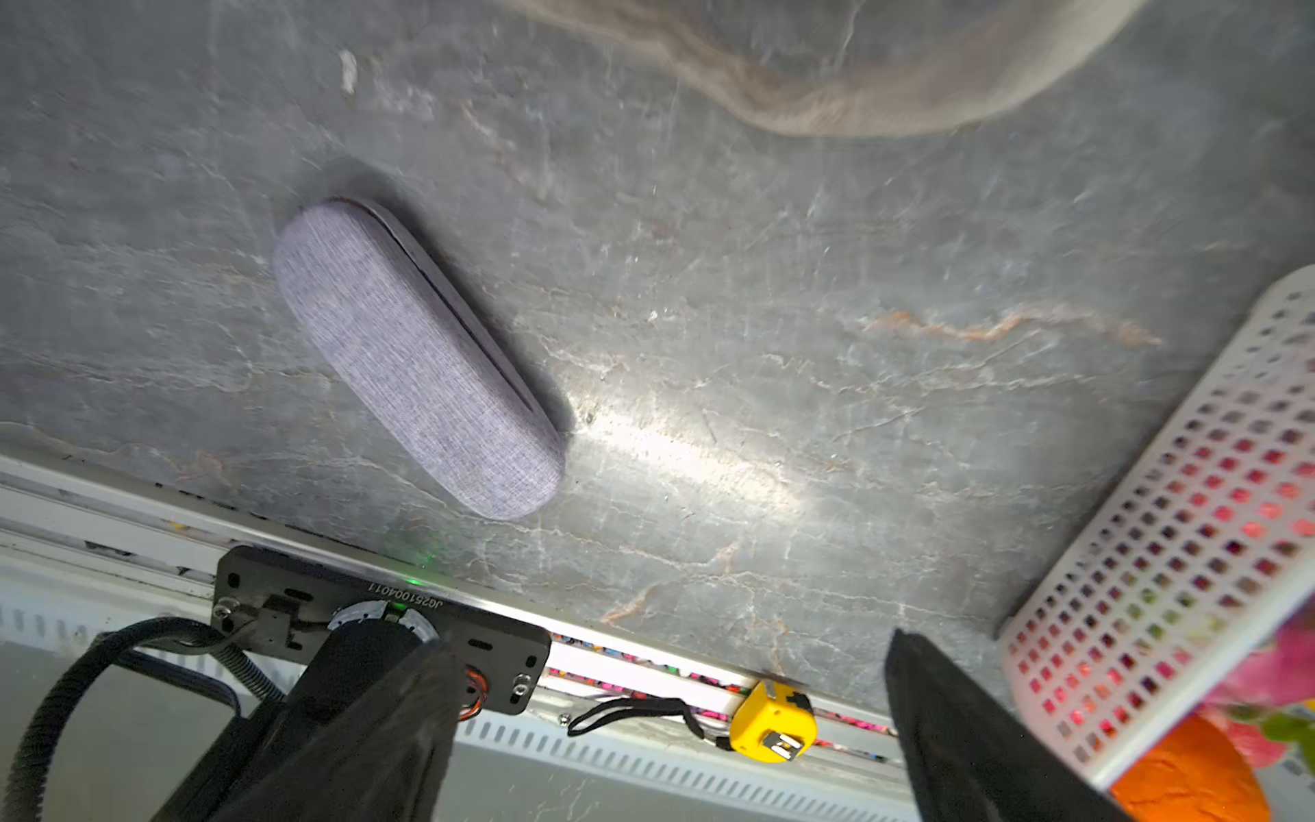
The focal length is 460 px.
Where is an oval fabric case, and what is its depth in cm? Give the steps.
Pixel: (390, 323)
Opposite edges: (365, 403), (474, 317)
Size in pixels = √((474 - 365)² + (403 - 317)²) = 139 px
Actual size ≈ 6.5 cm
Distance = focal length · actual size / size in pixels = 460 · 6.5 / 139 = 21.5 cm
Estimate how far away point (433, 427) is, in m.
0.22
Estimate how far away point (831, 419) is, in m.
0.27
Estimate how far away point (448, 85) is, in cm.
19.8
